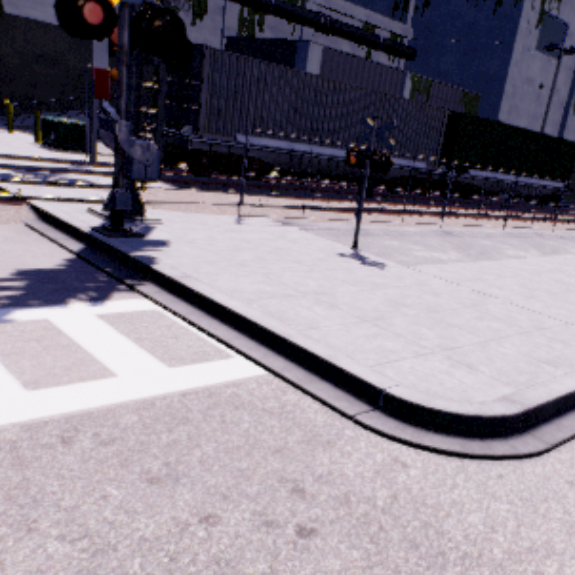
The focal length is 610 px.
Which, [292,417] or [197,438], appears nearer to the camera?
[197,438]

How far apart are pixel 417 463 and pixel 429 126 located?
24.0m

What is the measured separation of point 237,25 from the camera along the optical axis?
39.8 metres

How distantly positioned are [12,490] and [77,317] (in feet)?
12.3

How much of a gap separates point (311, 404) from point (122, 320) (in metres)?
2.98

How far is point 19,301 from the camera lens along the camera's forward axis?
8201mm

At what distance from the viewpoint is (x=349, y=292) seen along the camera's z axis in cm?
988

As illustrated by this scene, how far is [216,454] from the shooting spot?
508cm

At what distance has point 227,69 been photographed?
2055cm

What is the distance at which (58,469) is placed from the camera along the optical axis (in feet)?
15.3

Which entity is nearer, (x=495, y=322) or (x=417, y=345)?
(x=417, y=345)

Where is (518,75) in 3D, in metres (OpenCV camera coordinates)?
(16.69, -15.00, 43.42)

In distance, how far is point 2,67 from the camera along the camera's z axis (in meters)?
33.3

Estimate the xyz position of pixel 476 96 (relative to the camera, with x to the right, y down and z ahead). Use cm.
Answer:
(1376, -1353, 4379)

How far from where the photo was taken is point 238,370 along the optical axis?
6.88 metres

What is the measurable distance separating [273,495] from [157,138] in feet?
31.7

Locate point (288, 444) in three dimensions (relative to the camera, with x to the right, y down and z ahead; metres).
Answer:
(0.03, 1.42, 5.36)

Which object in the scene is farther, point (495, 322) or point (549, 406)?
point (495, 322)

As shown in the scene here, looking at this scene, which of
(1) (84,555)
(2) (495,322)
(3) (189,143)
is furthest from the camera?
(3) (189,143)

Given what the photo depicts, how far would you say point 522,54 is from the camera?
4300cm

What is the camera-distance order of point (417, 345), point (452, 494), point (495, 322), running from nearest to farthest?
point (452, 494) → point (417, 345) → point (495, 322)

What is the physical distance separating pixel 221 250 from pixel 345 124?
14121 millimetres

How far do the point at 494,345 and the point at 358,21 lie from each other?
42.6 m
